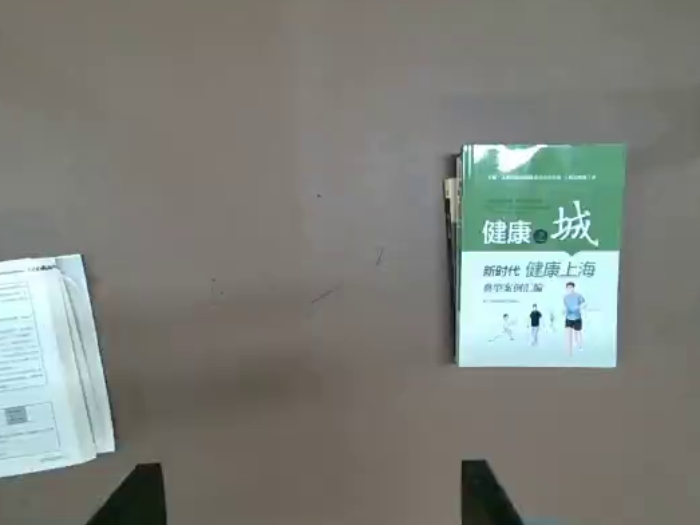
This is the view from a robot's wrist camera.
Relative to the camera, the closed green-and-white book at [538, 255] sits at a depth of 56 centimeters.
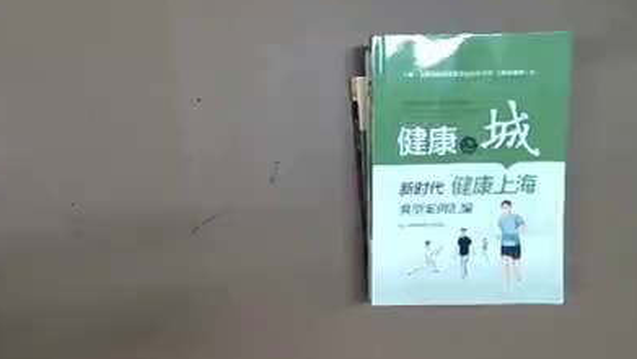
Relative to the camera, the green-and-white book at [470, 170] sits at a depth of 56 centimeters.
